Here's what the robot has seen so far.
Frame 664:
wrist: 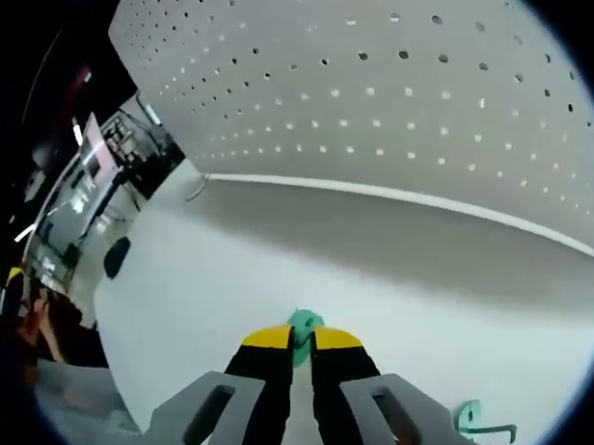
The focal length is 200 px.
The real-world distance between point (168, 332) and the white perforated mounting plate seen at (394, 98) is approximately 0.293m.
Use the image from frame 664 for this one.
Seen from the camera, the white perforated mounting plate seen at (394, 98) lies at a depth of 0.104m.
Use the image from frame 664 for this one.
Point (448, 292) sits 0.107m from the camera.
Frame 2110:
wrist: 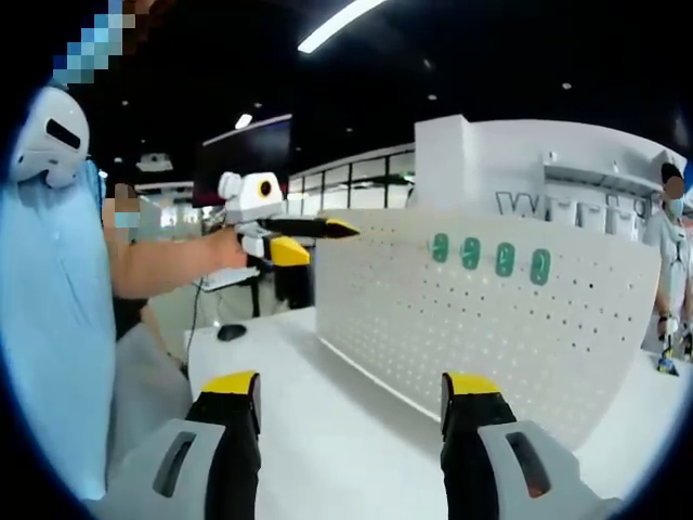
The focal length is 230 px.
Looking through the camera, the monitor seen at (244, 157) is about 0.792m away.
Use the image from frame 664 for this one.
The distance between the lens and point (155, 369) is 0.139m.
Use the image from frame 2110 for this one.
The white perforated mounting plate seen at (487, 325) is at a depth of 0.277m.
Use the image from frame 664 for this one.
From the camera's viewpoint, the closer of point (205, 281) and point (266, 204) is point (205, 281).
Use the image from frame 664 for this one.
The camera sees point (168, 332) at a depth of 0.166m.
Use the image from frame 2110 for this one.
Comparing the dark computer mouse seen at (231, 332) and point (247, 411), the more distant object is the dark computer mouse seen at (231, 332).
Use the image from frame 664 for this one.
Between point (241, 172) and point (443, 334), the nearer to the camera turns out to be point (443, 334).
